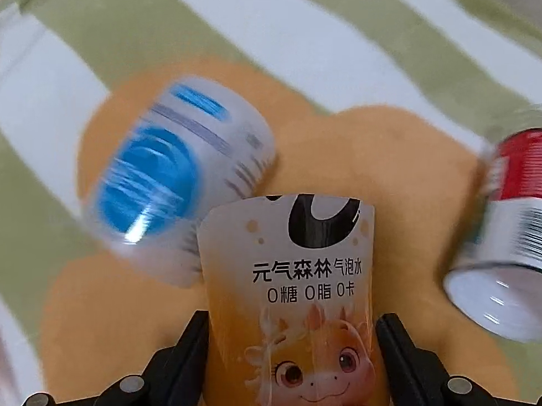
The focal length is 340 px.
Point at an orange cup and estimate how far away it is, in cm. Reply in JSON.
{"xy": [297, 337], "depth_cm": 8.1}
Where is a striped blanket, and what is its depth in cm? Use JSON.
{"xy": [352, 33], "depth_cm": 18.5}
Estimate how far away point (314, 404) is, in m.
0.077
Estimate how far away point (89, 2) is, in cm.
16.3
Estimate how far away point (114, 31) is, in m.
0.160
